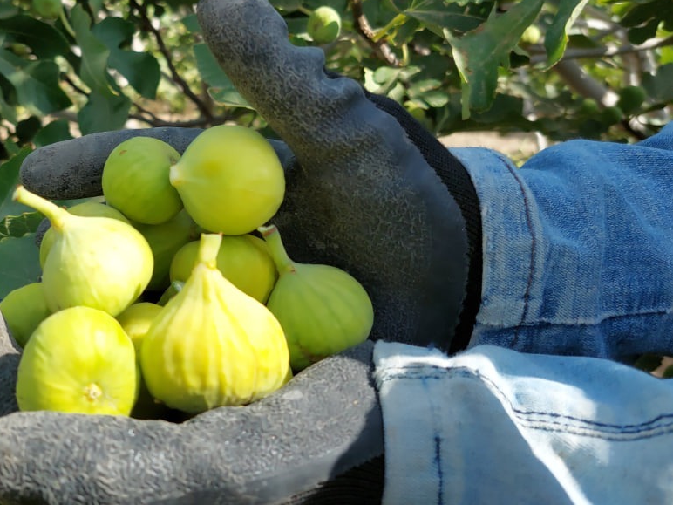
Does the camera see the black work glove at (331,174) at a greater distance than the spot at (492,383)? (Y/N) Y
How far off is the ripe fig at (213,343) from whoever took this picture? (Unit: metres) About 0.381 m
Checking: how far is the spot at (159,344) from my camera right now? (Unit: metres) About 0.387 m
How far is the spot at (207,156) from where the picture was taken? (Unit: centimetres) About 43.6 cm
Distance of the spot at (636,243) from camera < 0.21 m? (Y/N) N
